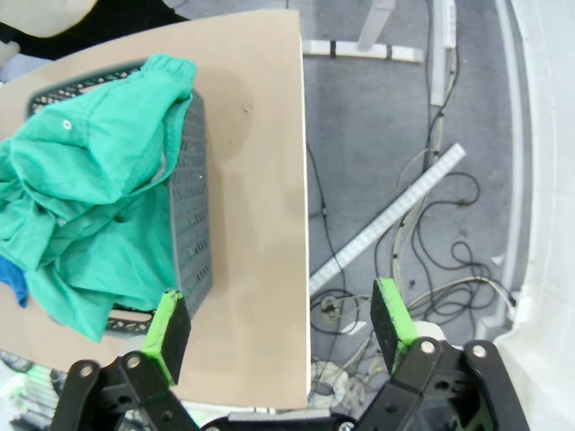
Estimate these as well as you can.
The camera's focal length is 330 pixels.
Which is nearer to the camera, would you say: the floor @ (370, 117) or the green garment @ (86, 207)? green garment
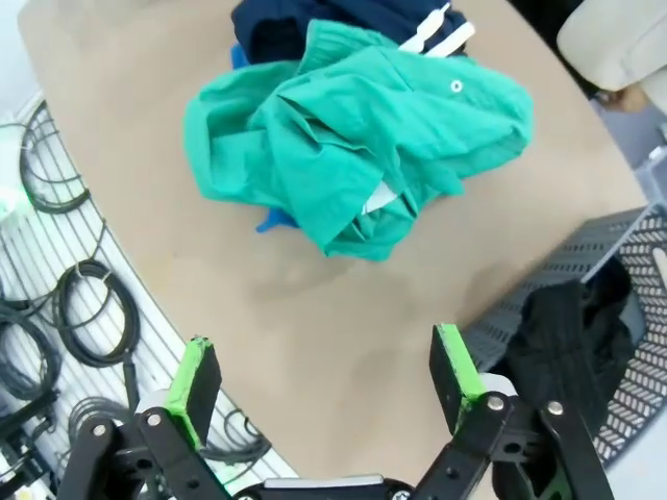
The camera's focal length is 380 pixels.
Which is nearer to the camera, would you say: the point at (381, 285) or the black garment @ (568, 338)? black garment @ (568, 338)
